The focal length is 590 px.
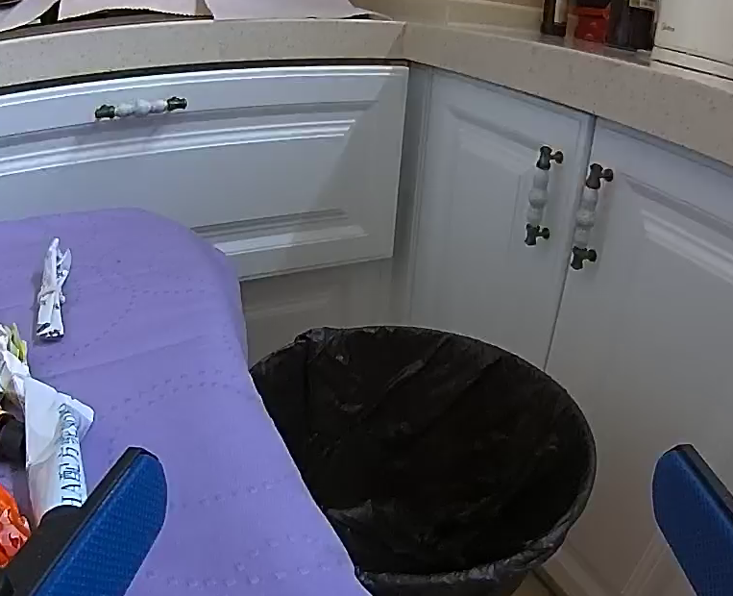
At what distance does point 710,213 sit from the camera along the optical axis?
467 mm

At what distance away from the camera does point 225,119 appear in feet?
2.49

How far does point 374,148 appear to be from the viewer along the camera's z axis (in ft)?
2.87

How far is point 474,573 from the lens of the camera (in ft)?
0.98

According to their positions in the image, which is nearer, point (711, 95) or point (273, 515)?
point (273, 515)

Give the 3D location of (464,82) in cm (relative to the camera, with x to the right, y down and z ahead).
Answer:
(13.2, -29.6, 76.8)

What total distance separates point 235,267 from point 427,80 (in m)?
0.40

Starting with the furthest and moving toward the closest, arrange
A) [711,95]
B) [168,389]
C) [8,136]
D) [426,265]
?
[426,265]
[8,136]
[711,95]
[168,389]

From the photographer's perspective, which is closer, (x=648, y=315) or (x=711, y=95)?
(x=711, y=95)

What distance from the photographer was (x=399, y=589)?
0.30 metres

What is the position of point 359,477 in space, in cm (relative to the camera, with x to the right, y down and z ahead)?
(-0.8, 17.0, 54.6)

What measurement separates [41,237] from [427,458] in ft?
1.38

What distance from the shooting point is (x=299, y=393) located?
0.50 meters

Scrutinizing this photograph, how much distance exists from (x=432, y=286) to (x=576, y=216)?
0.38m

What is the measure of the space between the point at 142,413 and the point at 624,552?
1.982ft

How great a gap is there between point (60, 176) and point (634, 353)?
72.7 centimetres

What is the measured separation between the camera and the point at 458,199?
83.5 cm

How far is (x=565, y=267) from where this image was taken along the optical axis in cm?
66.2

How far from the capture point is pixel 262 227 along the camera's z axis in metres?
0.86

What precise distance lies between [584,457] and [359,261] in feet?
2.03

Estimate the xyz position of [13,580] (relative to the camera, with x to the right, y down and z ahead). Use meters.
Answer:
(-0.054, 0.042, 0.071)

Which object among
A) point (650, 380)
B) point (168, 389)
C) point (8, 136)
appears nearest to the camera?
point (168, 389)

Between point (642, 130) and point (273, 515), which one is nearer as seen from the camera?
point (273, 515)
